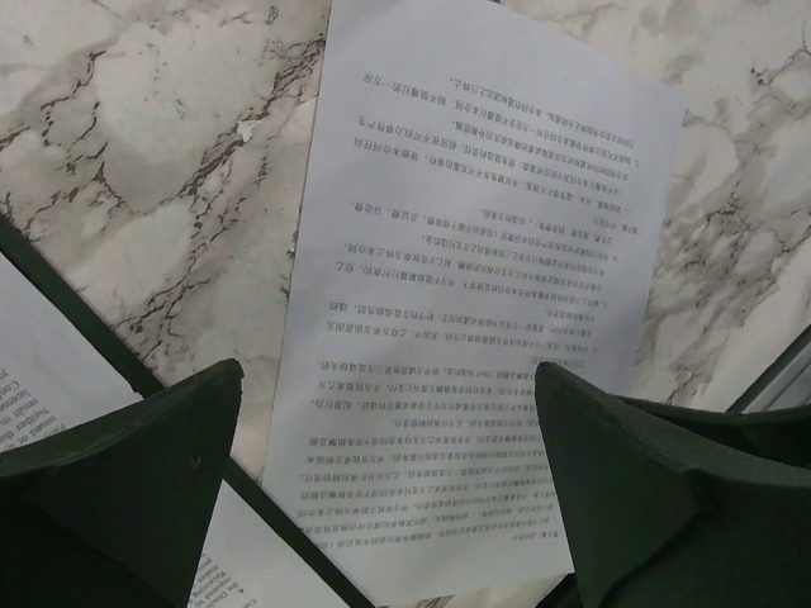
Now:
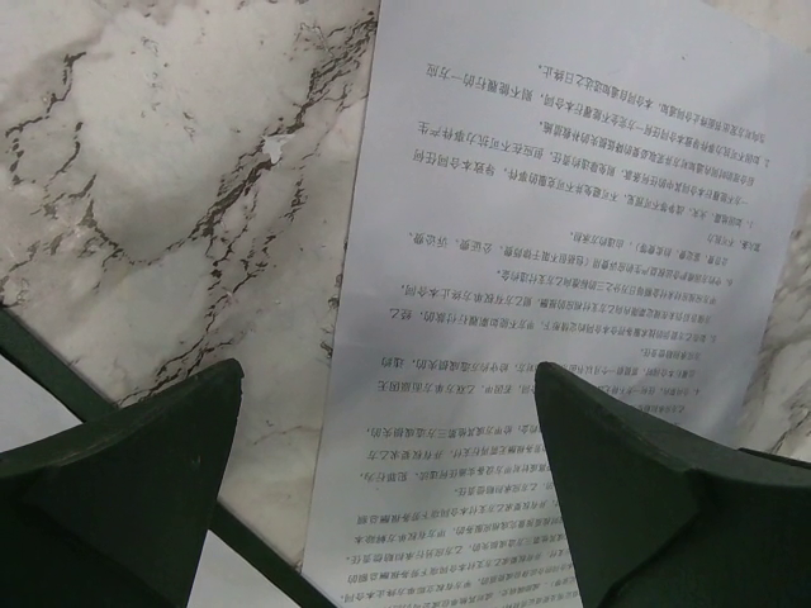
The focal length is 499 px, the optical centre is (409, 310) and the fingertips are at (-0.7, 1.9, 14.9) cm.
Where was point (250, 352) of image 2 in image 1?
[222, 291]
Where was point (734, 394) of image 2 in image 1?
[626, 354]
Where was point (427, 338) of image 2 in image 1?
[366, 288]
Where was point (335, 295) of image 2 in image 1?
[291, 249]
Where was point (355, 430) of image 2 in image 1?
[307, 362]
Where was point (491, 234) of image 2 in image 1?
[416, 207]
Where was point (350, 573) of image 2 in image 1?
[303, 490]
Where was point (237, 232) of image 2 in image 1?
[215, 193]
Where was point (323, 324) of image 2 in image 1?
[282, 272]
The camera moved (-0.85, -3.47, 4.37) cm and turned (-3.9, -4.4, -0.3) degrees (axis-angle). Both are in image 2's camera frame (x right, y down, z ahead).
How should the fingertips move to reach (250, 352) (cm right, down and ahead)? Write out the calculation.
Match in image 1: (222, 291)
Lens distortion: small
Corrected for the turn = (222, 291) rotated by (3.9, 4.4, 0.3) degrees = (264, 257)
Disparity in y = 257 − 352 = -95 px
Pixels from centre = 257 − 310 = -53 px
Depth = (focal length × move down − pixels from centre × move ahead) / disparity = (499 × (-3.47) − (-53) × 4.37) / (-95) = (-1731.53 − (-231.61)) / (-95) = -1499.92 / (-95) = 15.8 cm
Right of the camera = (x − centre x) × depth / focal length = (250 − 409) × 15.8 / 499 = -5.0 cm
Down from the camera = (y − centre y) × depth / focal length = (352 − 310) × 15.8 / 499 = 1.3 cm
From the fingertips = (right, down, depth) − fingertips = (-5.0, 1.3, 15.8) − (-0.7, 1.9, 14.9) = (-4.3, -0.6, 0.9) cm
Between the fingers? maybe
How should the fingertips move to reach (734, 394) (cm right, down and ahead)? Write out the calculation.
Match in image 1: (626, 354)
Lens distortion: small
Corrected for the turn = (626, 354) rotated by (3.9, 4.4, 0.3) degrees = (672, 322)
Disparity in y = 322 − 394 = -72 px
Pixels from centre = 322 − 310 = 12 px
Depth = (focal length × move down − pixels from centre × move ahead) / disparity = (499 × (-3.47) − 12 × 4.37) / (-72) = (-1731.53 − 52.44) / (-72) = -1783.97 / (-72) = 24.8 cm
Right of the camera ≈ 16.4 cm
Down from the camera ≈ 4.2 cm
From the fingertips = (right, down, depth) − fingertips = (16.4, 4.2, 24.8) − (-0.7, 1.9, 14.9) = (17.1, 2.3, 9.9) cm
Between the fingers? no
